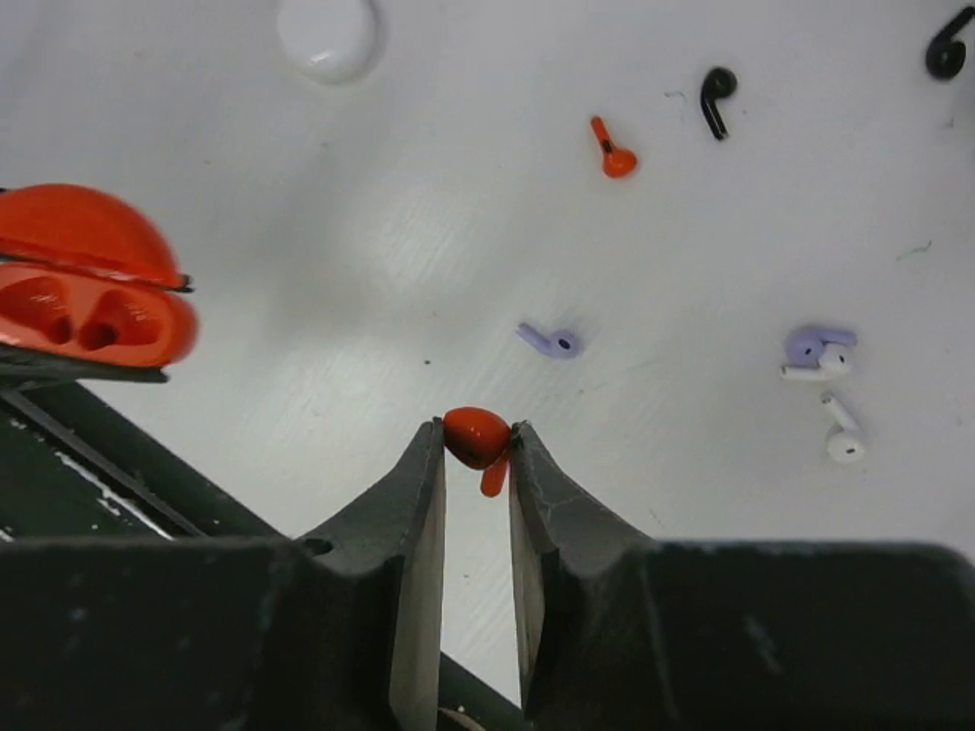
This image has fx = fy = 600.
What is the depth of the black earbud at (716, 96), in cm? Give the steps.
Physical size ≈ 2.7 cm
Opposite edges: (711, 129), (722, 69)
Size in the image = √((722 - 711)² + (129 - 69)²) = 61 px
Distance from the camera = focal length × physical size / size in the image = 600 × 2.7 / 61 = 26.6 cm
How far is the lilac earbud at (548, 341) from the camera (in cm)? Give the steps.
Physical size ≈ 2.9 cm
Opposite edges: (522, 337), (579, 347)
Size in the image = √((579 - 522)² + (347 - 337)²) = 58 px
Distance from the camera = focal length × physical size / size in the image = 600 × 2.9 / 58 = 30.0 cm
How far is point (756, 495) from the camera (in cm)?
29.6
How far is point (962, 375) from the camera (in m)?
0.279
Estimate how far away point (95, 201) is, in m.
0.135
